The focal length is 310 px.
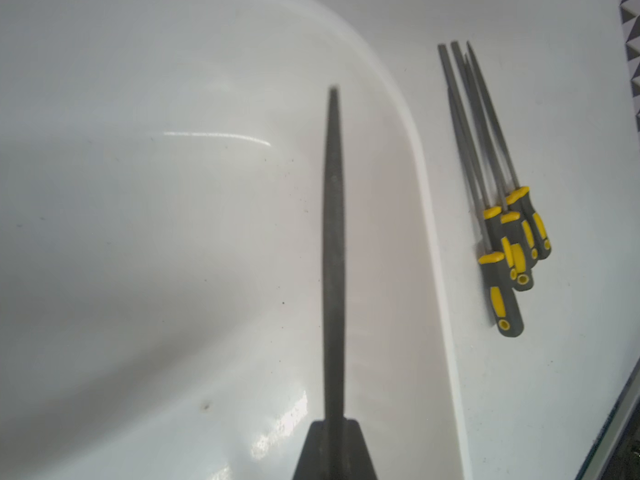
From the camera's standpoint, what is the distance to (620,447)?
1.159ft

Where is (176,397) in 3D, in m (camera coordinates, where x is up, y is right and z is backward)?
(-0.064, -0.062, -0.129)

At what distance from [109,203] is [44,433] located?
0.265 ft

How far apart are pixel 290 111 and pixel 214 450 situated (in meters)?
0.157

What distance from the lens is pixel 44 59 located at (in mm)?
110

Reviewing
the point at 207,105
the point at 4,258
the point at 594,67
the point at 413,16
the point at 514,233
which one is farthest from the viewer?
the point at 594,67

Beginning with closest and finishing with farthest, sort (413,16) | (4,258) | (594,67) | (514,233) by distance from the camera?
(4,258) < (413,16) < (514,233) < (594,67)

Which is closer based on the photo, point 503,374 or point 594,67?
point 503,374

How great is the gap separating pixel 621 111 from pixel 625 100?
0.026 metres

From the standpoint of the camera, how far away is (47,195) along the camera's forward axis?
11.0cm

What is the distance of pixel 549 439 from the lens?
0.293m

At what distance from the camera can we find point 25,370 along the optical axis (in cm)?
10.4

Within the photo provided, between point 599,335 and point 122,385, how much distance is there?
1.578 ft

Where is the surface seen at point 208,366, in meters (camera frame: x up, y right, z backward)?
(-0.054, -0.050, -0.137)

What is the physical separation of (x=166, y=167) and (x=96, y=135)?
26 mm

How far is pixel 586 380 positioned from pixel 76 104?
0.491 m

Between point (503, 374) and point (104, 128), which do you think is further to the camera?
point (503, 374)

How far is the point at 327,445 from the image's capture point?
7.8cm

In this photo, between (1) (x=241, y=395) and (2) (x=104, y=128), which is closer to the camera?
(2) (x=104, y=128)

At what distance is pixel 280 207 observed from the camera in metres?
0.158

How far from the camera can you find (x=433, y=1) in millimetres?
242

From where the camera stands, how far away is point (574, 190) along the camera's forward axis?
1.162ft

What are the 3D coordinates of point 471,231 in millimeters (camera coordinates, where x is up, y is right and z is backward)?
(6, 121, -249)
